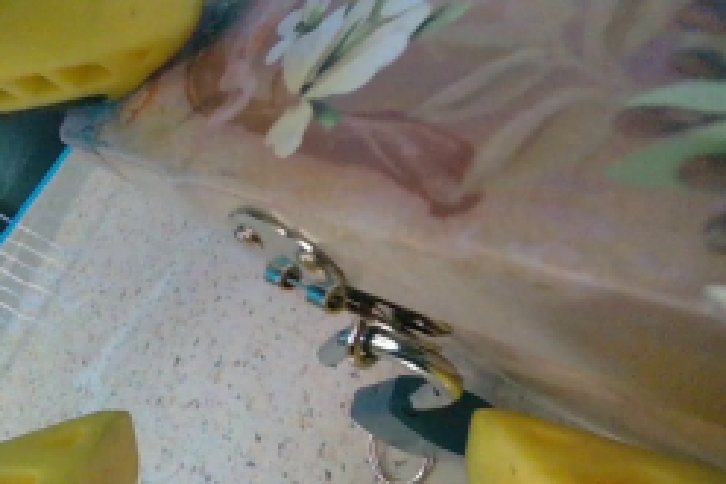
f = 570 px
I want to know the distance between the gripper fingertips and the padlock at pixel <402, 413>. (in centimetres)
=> ~2.3 cm
